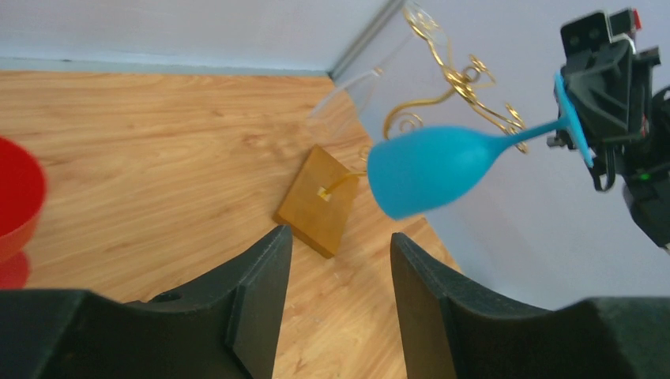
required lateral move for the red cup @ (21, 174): left
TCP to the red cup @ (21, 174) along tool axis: 0.075 metres
